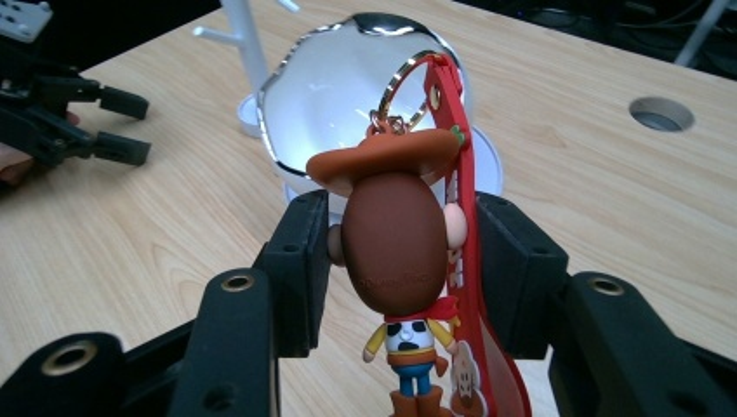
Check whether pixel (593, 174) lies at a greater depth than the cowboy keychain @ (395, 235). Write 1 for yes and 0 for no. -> 1
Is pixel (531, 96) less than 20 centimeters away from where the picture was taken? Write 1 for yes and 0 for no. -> 0
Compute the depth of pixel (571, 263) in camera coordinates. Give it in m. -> 0.248 meters.
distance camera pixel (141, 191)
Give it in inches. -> 12.7 inches.
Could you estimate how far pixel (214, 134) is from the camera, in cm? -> 36.3 centimeters.
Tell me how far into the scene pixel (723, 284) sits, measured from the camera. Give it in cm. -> 23.1 centimeters.
